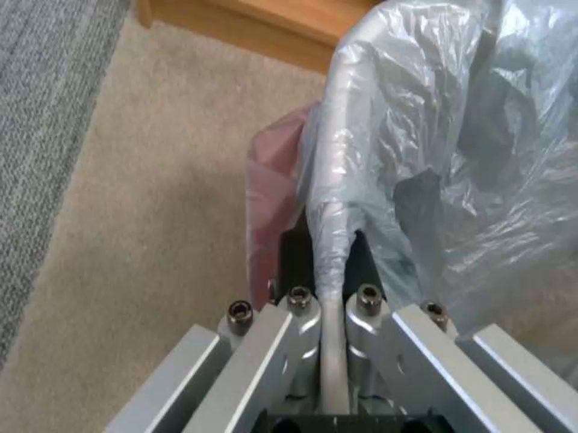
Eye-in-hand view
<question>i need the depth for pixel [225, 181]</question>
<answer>371 mm.</answer>
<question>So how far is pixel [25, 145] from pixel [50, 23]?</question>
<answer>140 mm.</answer>
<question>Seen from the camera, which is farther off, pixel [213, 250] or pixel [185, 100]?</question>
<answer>Pixel [185, 100].</answer>
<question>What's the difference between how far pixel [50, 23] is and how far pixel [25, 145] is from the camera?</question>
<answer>53 mm.</answer>
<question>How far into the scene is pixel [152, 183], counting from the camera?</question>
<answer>350 mm.</answer>
